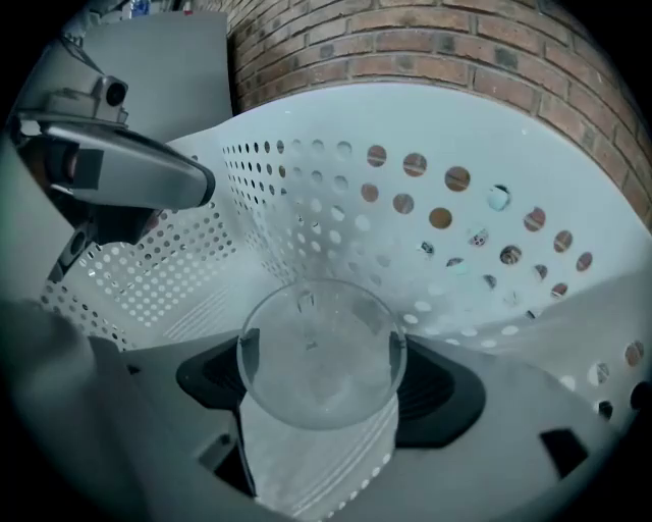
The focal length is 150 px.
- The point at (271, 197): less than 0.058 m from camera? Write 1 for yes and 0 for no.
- 0
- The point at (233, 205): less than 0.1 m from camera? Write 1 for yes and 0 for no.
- 0
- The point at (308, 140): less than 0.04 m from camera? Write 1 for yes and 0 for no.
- 0
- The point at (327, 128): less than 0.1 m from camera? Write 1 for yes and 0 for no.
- 1
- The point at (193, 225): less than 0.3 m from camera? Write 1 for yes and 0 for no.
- 1
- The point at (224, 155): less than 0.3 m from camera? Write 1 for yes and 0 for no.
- 1
